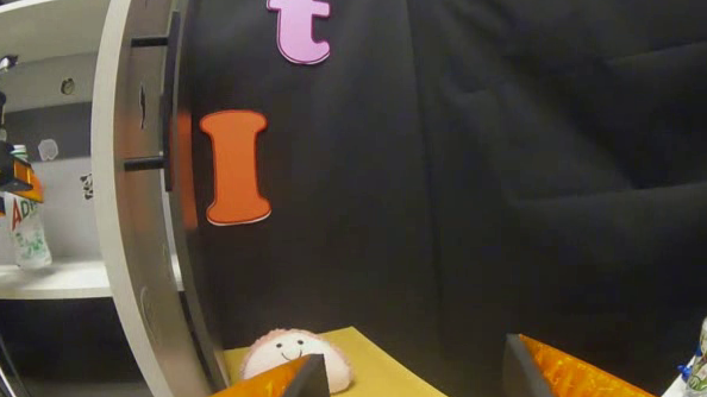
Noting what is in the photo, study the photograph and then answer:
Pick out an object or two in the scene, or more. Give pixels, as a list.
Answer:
- pink plush toy [293, 352]
- shelf [37, 277]

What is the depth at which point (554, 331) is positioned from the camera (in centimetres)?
82.6

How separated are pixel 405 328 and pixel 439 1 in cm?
120.5

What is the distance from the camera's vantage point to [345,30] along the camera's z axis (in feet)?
3.406

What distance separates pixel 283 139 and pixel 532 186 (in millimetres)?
654

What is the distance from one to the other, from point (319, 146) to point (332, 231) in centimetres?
26.4

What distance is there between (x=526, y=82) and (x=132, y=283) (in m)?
0.958

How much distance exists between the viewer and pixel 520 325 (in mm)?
906

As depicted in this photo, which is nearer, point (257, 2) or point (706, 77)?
point (706, 77)

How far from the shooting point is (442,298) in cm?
113.2

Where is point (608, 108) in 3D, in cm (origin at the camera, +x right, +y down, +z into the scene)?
(56.0, -22.7, 68.3)

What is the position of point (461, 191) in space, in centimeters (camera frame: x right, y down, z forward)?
(30.5, -2.0, 104.6)

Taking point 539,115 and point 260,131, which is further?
point 260,131

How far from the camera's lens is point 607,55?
0.659 metres

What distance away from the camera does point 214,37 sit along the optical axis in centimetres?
88.0

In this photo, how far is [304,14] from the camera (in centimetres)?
98.1

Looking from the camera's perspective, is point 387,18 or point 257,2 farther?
point 387,18

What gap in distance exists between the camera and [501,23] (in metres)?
0.888
